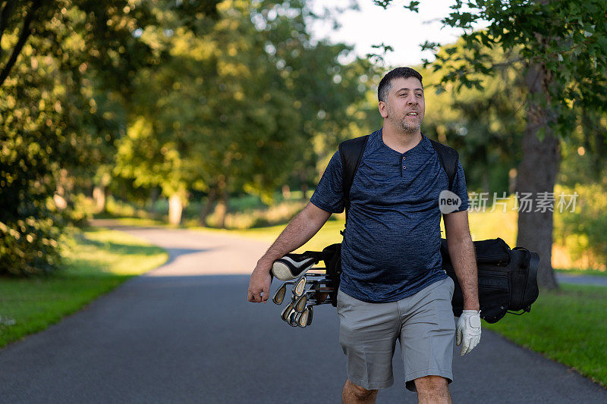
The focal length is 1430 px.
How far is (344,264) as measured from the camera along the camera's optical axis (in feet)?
22.5

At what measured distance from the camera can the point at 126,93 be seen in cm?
2519

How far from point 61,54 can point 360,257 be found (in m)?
17.7

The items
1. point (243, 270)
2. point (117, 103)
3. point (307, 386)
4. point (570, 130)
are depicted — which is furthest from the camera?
point (117, 103)

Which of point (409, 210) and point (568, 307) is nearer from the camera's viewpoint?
point (409, 210)

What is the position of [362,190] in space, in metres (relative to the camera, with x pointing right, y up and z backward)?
(0.27, 0.05, -6.66)

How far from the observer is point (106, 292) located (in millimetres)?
26156

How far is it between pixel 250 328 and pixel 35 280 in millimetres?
12458

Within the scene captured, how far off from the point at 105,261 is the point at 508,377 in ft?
101

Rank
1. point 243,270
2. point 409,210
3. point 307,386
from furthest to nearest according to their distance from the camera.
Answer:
1. point 243,270
2. point 307,386
3. point 409,210

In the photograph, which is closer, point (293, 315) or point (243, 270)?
point (293, 315)

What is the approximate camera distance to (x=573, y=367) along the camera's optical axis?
1271cm

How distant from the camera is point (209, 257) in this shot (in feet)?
148

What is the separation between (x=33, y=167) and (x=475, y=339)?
18.5 metres

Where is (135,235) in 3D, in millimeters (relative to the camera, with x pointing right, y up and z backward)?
(-8508, -1690, -72312)

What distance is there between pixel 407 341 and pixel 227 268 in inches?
1207

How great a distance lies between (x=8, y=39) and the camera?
3033 centimetres

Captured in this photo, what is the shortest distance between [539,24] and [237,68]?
66984mm

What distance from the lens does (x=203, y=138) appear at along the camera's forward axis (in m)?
78.4

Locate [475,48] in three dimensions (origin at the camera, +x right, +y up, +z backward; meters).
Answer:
(1.77, 1.59, -14.73)

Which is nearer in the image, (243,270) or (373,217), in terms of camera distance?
(373,217)

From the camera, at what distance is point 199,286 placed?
28359 millimetres

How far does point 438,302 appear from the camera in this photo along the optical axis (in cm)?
659
